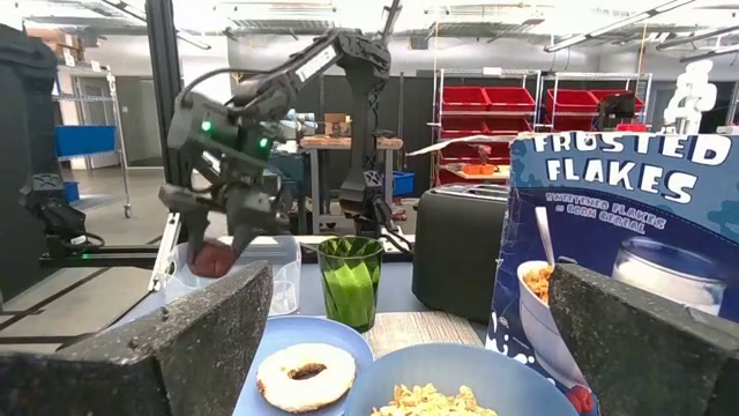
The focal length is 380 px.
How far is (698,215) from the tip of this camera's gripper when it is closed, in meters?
0.22

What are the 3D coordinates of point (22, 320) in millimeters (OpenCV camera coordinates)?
(-2055, 653, 2187)

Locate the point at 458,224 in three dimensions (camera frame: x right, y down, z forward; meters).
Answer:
(0.115, 0.019, 0.487)

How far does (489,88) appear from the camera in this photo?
144.10 inches

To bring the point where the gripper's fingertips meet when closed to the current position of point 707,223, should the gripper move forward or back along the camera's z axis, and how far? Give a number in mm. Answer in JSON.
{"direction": "forward", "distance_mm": 112}

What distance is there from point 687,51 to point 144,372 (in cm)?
630.5

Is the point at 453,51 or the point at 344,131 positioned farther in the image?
the point at 453,51

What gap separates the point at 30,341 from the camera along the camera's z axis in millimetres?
1991

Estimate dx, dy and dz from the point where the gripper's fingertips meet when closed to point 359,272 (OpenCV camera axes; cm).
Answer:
(-2.4, 5.8, 35.4)

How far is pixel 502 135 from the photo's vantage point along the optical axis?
3.50 m

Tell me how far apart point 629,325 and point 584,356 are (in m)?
0.02

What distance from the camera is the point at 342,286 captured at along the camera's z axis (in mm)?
462

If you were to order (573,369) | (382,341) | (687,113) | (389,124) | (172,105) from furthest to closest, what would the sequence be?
(389,124) > (687,113) > (172,105) > (382,341) > (573,369)

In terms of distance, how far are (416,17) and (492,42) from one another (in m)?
1.05

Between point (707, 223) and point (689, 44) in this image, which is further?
point (689, 44)

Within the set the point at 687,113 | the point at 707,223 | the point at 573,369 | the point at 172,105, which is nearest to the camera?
the point at 707,223

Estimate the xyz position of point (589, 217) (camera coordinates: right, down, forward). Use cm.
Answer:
(17.1, 0.6, 29.0)

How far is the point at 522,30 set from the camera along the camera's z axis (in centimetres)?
461.1

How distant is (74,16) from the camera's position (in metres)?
4.30

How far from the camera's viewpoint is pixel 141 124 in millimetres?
4767

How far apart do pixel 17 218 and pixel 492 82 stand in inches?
164.19

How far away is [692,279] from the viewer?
231 millimetres

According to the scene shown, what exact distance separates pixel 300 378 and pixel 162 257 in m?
0.37

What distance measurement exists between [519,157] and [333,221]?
2.68 m

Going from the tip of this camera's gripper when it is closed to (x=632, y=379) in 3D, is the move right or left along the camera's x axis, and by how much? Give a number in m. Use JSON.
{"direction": "right", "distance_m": 0.043}

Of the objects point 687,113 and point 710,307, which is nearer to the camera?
point 710,307

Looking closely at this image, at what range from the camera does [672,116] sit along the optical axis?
9.175 ft
